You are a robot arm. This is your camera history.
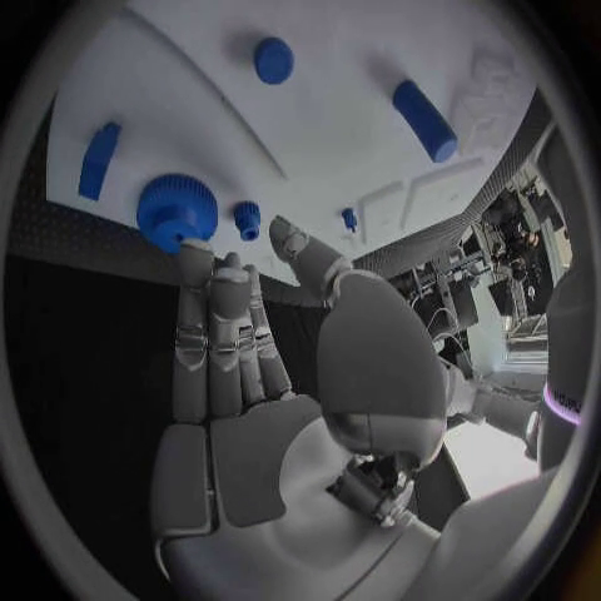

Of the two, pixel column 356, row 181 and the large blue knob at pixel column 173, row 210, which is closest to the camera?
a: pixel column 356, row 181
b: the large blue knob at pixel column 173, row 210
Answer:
b
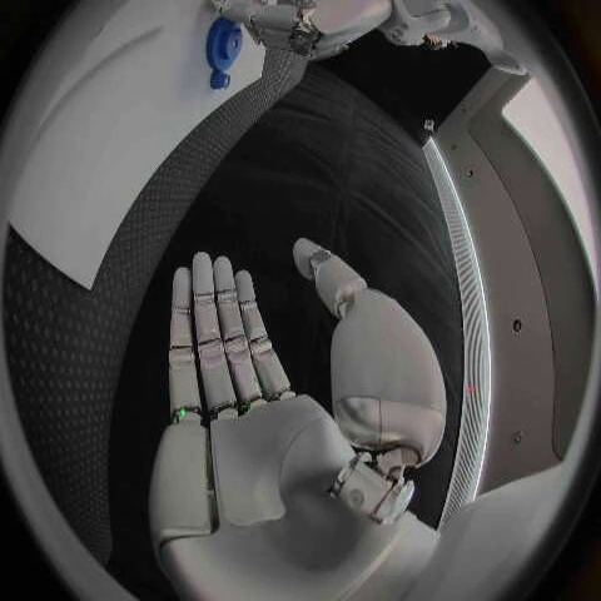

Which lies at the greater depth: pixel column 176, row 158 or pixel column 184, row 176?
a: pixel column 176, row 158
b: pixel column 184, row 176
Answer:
b
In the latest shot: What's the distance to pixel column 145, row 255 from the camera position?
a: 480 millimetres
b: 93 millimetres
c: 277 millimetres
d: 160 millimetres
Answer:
d
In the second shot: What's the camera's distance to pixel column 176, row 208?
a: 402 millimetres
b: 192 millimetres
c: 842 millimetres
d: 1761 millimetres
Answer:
b
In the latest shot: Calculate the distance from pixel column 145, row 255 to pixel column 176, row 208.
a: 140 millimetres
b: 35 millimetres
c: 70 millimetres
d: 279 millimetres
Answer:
c
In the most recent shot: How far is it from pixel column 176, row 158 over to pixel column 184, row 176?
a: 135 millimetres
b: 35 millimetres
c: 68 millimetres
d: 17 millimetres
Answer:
b
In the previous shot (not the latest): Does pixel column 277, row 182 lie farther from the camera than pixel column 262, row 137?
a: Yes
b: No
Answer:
a
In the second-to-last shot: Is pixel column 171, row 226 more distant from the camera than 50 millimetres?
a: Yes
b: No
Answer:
a
